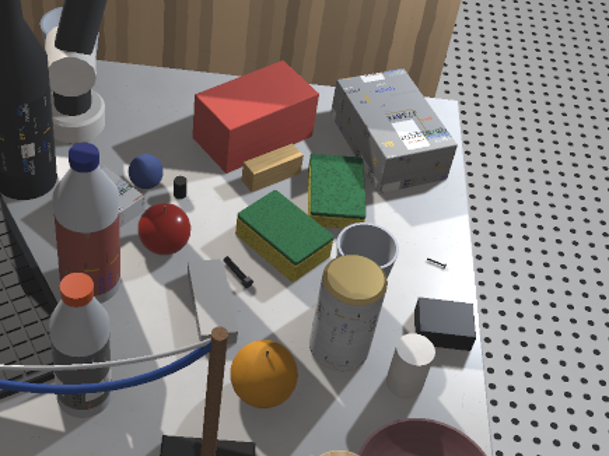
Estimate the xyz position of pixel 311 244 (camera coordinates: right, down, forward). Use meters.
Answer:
(0.008, 0.018, 1.163)

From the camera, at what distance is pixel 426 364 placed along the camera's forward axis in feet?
3.410

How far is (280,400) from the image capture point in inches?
40.32

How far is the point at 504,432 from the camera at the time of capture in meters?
2.195

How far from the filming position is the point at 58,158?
1259mm

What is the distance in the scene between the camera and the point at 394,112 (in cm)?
129.9

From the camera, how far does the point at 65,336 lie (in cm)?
92.4

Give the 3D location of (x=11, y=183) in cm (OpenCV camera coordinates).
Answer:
(-34.7, -5.2, 118.6)

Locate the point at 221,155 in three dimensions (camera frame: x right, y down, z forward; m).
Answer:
(-0.104, -0.090, 1.265)

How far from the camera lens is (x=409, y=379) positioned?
1056 millimetres

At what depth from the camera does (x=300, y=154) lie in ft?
4.161

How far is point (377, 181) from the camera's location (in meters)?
1.277

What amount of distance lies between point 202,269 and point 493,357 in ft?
4.359
